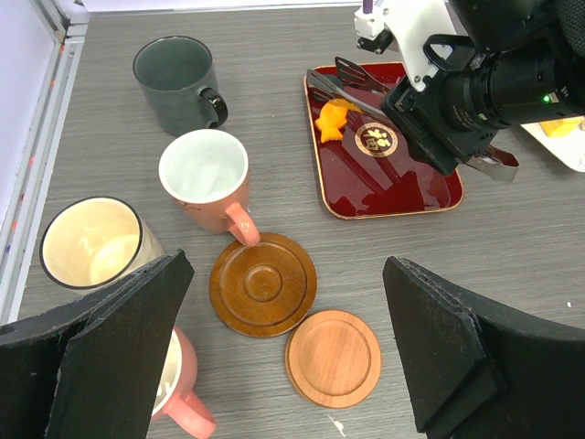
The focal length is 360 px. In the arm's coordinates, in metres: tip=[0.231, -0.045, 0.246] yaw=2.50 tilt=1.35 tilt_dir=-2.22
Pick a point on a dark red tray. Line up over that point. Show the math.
Dark red tray: pixel (364, 185)
Where the gripper would land: (286, 344)
Gap right in the picture ≈ 0.095 m
Gap up in the picture ≈ 0.186 m
Picture right, in the arm's axes = (cos(yaw), sin(yaw)) = (cos(2.50), sin(2.50)) = (-0.801, 0.598)
Picture up, in the arm's axes = (-sin(yaw), cos(yaw)) = (-0.598, -0.801)
Move = gap right × picture right + gap up × picture up = 0.095 × (-0.801, 0.598) + 0.186 × (-0.598, -0.801) = (-0.187, -0.092) m
Target = tip + move = (0.231, -0.045) + (-0.187, -0.092) = (0.044, -0.137) m
Length of the move = √((-0.187)² + (-0.092)²) = 0.208 m
Lined up already (within 0.02 m)? 0.208 ≥ 0.02, so no
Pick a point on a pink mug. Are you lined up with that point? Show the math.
Pink mug: pixel (204, 174)
Where the gripper would land: (286, 344)
Gap right in the picture ≈ -0.087 m
Gap up in the picture ≈ 0.167 m
Picture right, in the arm's axes = (cos(yaw), sin(yaw)) = (cos(2.50), sin(2.50)) = (-0.801, 0.598)
Picture up, in the arm's axes = (-sin(yaw), cos(yaw)) = (-0.598, -0.801)
Move = gap right × picture right + gap up × picture up = -0.087 × (-0.801, 0.598) + 0.167 × (-0.598, -0.801) = (-0.030, -0.186) m
Target = tip + move = (0.231, -0.045) + (-0.030, -0.186) = (0.201, -0.231) m
Length of the move = √((-0.030)² + (-0.186)²) = 0.188 m
Lined up (within 0.02 m)? 0.188 ≥ 0.02, so no
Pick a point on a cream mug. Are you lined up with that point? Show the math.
Cream mug: pixel (96, 241)
Where the gripper would land: (286, 344)
Gap right in the picture ≈ -0.189 m
Gap up in the picture ≈ 0.093 m
Picture right, in the arm's axes = (cos(yaw), sin(yaw)) = (cos(2.50), sin(2.50)) = (-0.801, 0.598)
Picture up, in the arm's axes = (-sin(yaw), cos(yaw)) = (-0.598, -0.801)
Move = gap right × picture right + gap up × picture up = -0.189 × (-0.801, 0.598) + 0.093 × (-0.598, -0.801) = (0.096, -0.188) m
Target = tip + move = (0.231, -0.045) + (0.096, -0.188) = (0.327, -0.233) m
Length of the move = √(0.096² + (-0.188)²) = 0.211 m
Lined up (within 0.02 m)? 0.211 ≥ 0.02, so no
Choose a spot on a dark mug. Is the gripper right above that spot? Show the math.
Dark mug: pixel (174, 66)
Where the gripper would land: (286, 344)
Gap right in the picture ≈ -0.139 m
Gap up in the picture ≈ 0.323 m
Picture right, in the arm's axes = (cos(yaw), sin(yaw)) = (cos(2.50), sin(2.50)) = (-0.801, 0.598)
Picture up, in the arm's axes = (-sin(yaw), cos(yaw)) = (-0.598, -0.801)
Move = gap right × picture right + gap up × picture up = -0.139 × (-0.801, 0.598) + 0.323 × (-0.598, -0.801) = (-0.082, -0.342) m
Target = tip + move = (0.231, -0.045) + (-0.082, -0.342) = (0.149, -0.387) m
Length of the move = √((-0.082)² + (-0.342)²) = 0.352 m
Lined up (within 0.02 m)? 0.352 ≥ 0.02, so no
